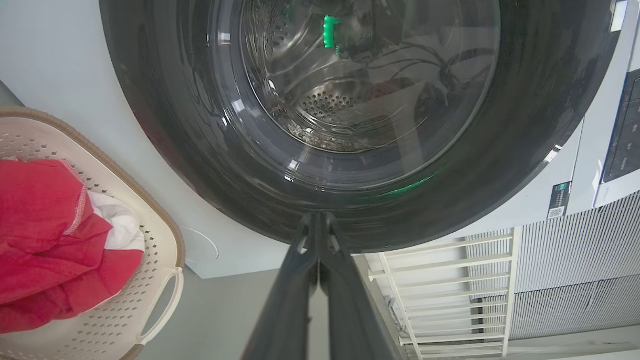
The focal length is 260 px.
Which is farther away in this picture, pixel (x=30, y=209) or pixel (x=230, y=306)?
Pixel (x=230, y=306).
How far away from the viewer does pixel (x=469, y=30) sit?
26.1 centimeters.
Measure how far pixel (x=230, y=306) and pixel (x=469, y=30) are from each other.
75.2 centimeters.
